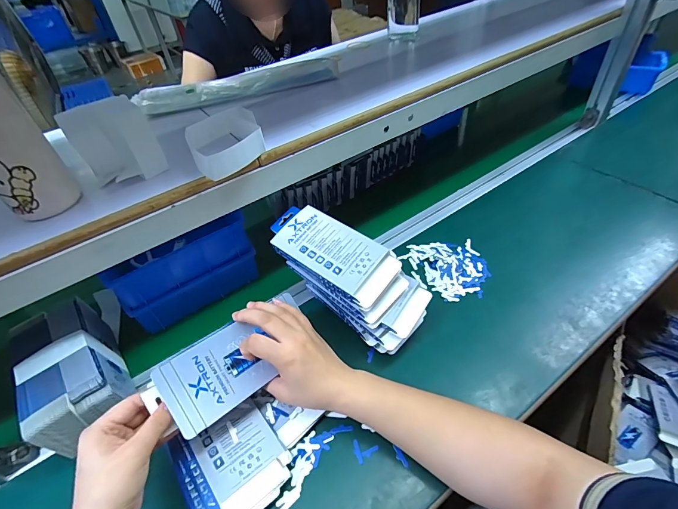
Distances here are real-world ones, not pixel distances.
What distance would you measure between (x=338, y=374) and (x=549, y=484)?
0.209 metres

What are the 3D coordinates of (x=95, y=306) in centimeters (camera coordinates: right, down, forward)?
(-38.5, 8.2, 55.1)

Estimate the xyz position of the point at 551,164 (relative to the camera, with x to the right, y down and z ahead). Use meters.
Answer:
(0.441, -0.188, 0.747)

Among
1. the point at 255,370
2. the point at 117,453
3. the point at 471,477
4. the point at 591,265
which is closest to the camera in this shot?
the point at 117,453

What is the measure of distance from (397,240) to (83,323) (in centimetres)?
48.8

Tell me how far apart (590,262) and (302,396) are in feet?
1.609

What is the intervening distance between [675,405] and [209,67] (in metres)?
1.323

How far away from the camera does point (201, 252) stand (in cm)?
50.7

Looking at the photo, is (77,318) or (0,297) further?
(77,318)

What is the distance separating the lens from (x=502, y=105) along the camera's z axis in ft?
4.518

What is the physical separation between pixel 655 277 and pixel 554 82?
3.107 ft

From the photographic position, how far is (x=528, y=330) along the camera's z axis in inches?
19.31

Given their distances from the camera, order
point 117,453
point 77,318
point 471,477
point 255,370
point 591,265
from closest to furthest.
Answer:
point 117,453 < point 471,477 < point 255,370 < point 77,318 < point 591,265

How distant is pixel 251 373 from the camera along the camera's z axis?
1.293ft

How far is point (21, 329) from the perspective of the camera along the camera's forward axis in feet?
1.436

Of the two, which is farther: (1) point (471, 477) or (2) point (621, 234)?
(2) point (621, 234)

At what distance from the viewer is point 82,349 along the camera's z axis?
406 millimetres

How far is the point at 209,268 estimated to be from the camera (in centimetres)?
51.9

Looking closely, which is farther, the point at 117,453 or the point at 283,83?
the point at 283,83

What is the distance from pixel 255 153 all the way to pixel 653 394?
3.196ft

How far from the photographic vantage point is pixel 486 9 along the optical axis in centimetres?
92.4

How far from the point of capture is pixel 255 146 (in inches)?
15.65

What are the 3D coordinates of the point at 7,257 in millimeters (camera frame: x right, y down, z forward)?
(-303, 3, 317)
